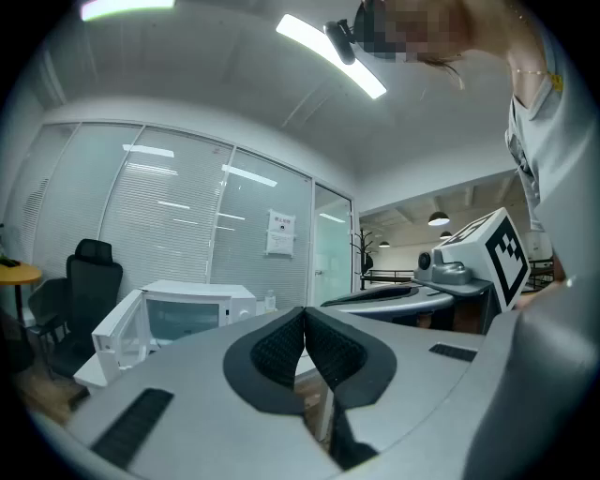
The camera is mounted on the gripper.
Along the viewing direction, how far away is the microwave at 192,315?
A. 0.14 m
B. 1.02 m
C. 0.53 m
D. 0.27 m
C. 0.53 m
Along the viewing direction, how far away is pixel 309,211?
A. 1.74 m
B. 1.08 m
A. 1.74 m
Along the viewing direction, how far away is pixel 261,125?
A. 0.69 m
B. 1.48 m
B. 1.48 m
Along the viewing direction, how far away is pixel 402,172?
A. 8.14 m
B. 0.83 m
C. 3.81 m
D. 1.78 m
D. 1.78 m
Along the viewing direction, how far away is pixel 266,251?
A. 0.93 m
B. 2.04 m
C. 1.38 m
D. 3.02 m
C. 1.38 m
Along the viewing direction, how far away is pixel 337,245?
A. 2.01 m
B. 1.00 m
A. 2.01 m
Where along the depth axis is pixel 330,277, counting from the camera?
A. 1.85 m
B. 8.19 m
C. 3.90 m
A. 1.85 m
